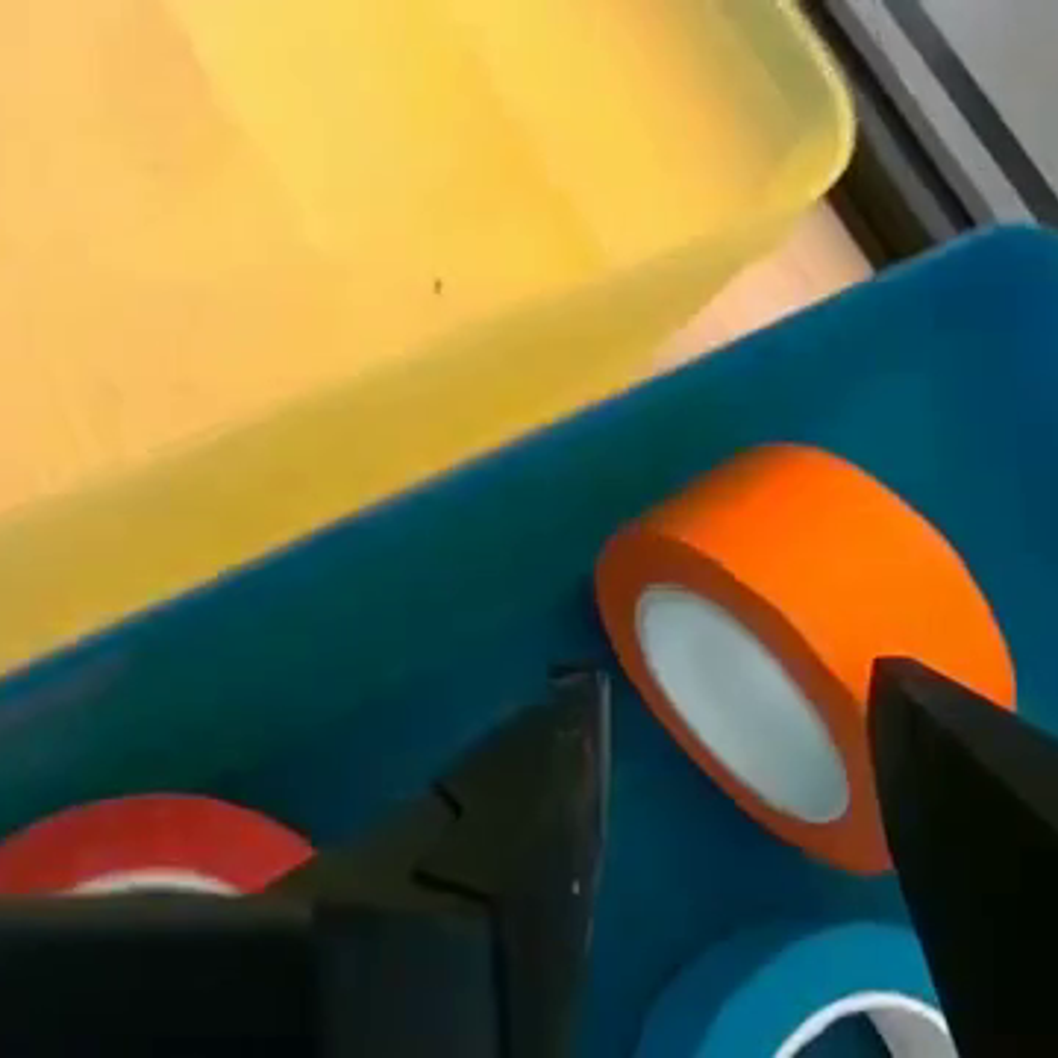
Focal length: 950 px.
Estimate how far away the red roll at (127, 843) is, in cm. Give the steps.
Actual span ≈ 3.5 cm
Opposite edges: (1, 843), (307, 843)
Span in pixels = 307 − 1 = 306 px
Depth = focal length × actual span ÷ span in pixels = 950 × 3.5 ÷ 306 = 10.9 cm
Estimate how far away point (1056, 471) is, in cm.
16.3
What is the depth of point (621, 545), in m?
0.14
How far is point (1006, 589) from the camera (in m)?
0.18
